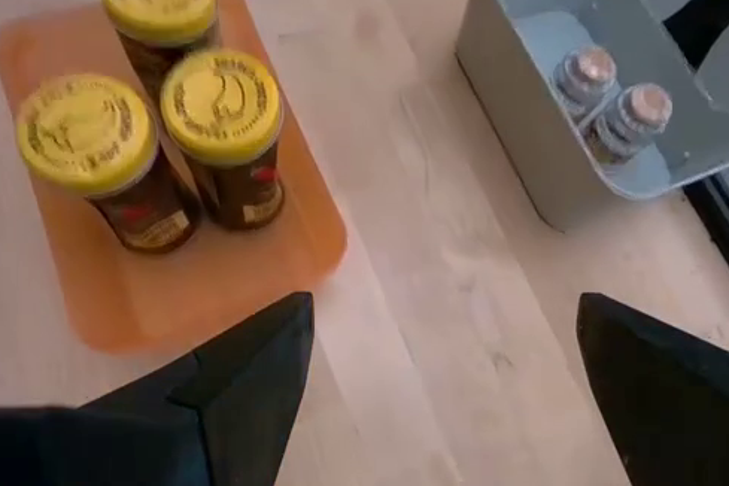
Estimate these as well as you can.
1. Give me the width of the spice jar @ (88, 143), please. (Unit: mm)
40 mm.
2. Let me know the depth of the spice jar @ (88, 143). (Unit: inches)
7.3 in.
